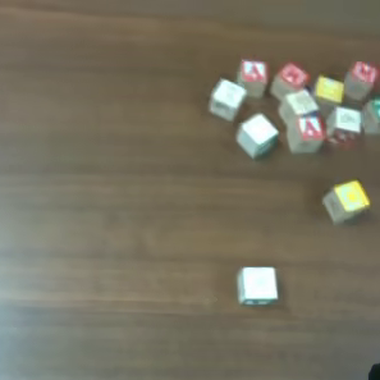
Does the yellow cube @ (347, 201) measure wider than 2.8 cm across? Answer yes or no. Yes
